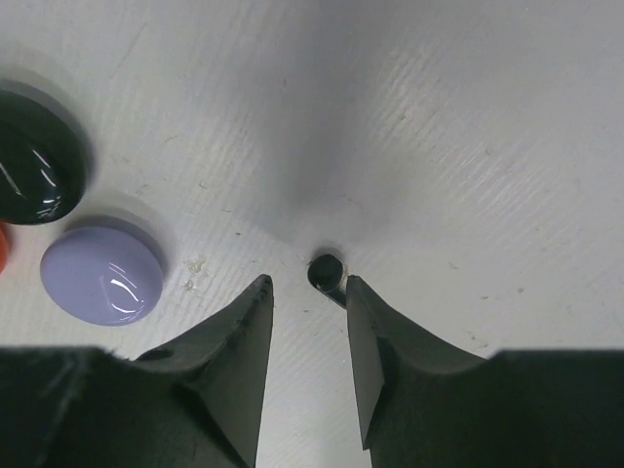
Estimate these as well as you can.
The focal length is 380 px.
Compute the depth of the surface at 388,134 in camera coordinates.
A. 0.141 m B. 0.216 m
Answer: A
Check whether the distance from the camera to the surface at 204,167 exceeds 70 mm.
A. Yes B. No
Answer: A
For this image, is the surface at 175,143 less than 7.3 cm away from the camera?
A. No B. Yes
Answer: A
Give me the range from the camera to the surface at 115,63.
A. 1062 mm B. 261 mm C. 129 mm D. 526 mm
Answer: C
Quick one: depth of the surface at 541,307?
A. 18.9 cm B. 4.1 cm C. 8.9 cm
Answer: A
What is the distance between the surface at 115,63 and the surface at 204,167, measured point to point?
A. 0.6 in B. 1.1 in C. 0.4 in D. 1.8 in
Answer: D
